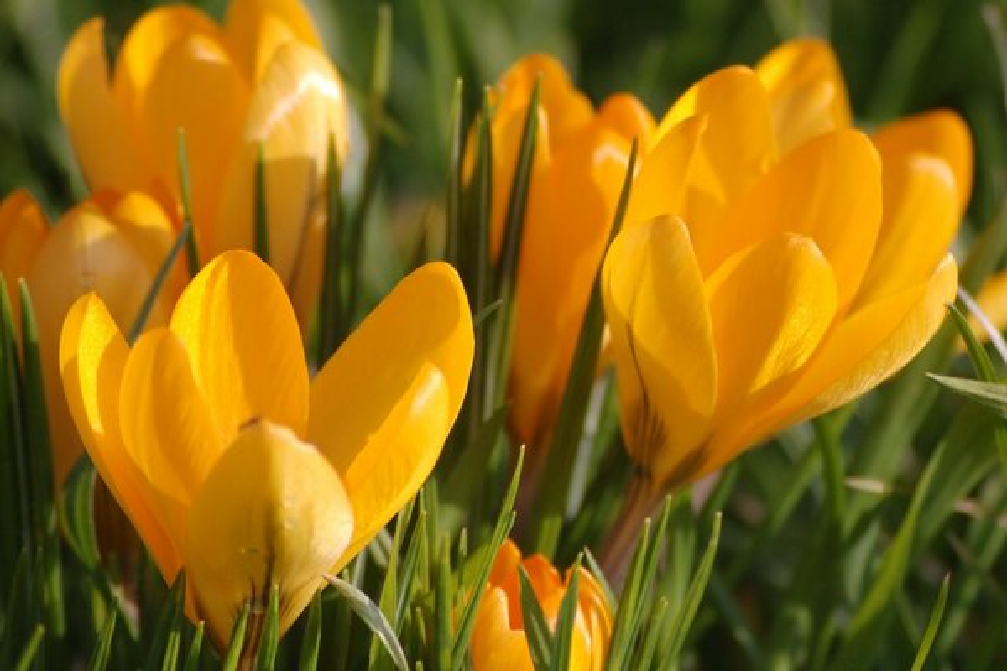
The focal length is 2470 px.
The picture puts the sunlit petal seen at (x=395, y=395) at a depth of 23.5 cm.
As far as I can tell, the green leaf seen at (x=574, y=405) is 26.6 cm from the camera.
The distance between the camera and the yellow petal seen at (x=561, y=275) comes out to 27.3 cm.
From the lens, the flower stem is about 26.4 cm away.
